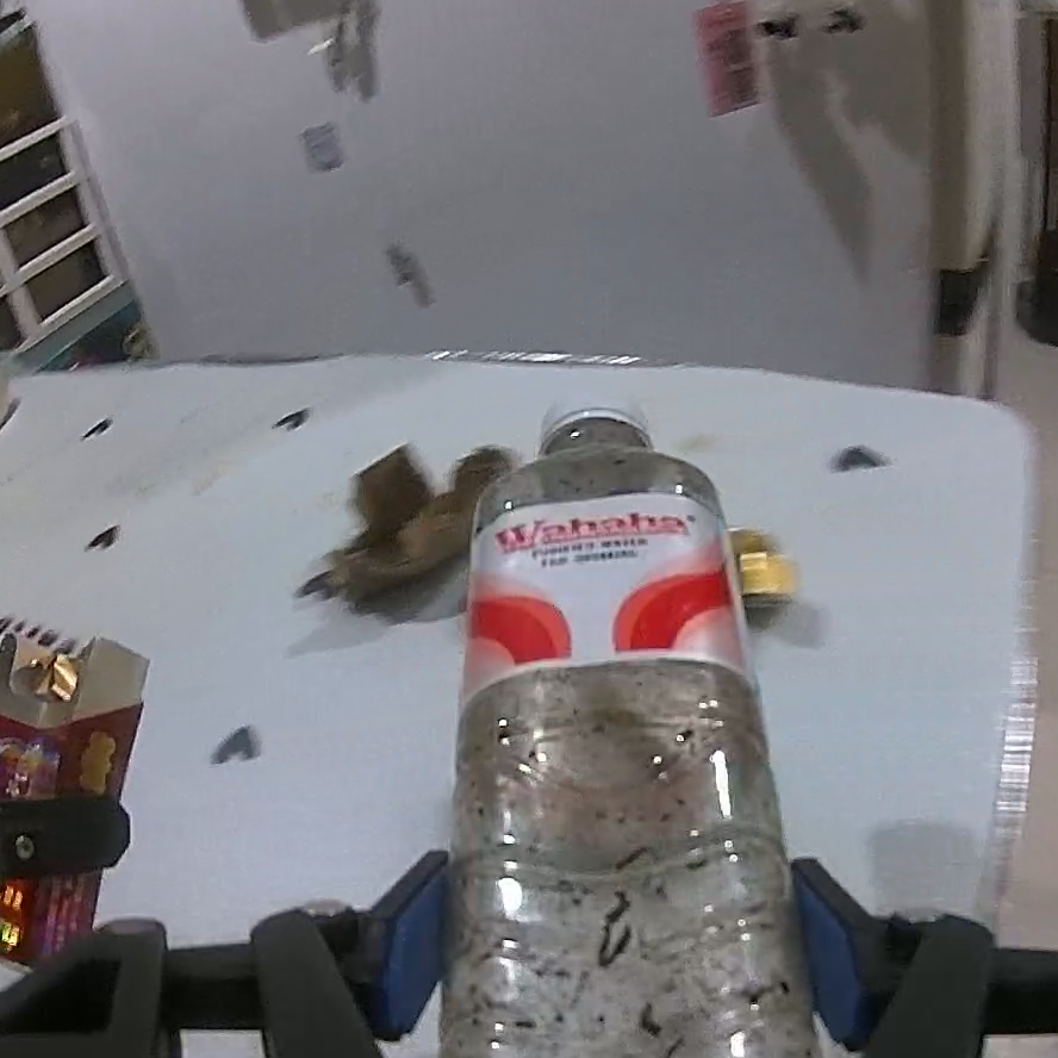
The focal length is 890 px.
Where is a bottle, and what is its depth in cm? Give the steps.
Pixel: (611, 664)
Edges: (455, 766), (773, 776)
Span in pixels = √((773 - 455)² + (776 - 766)²) = 318 px
Physical span ≈ 4.7 cm
Distance from the camera = focal length × physical span / span in pixels = 890 × 4.7 / 318 = 13.2 cm
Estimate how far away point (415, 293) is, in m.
0.975
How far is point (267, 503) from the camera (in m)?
0.559
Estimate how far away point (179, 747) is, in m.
0.412
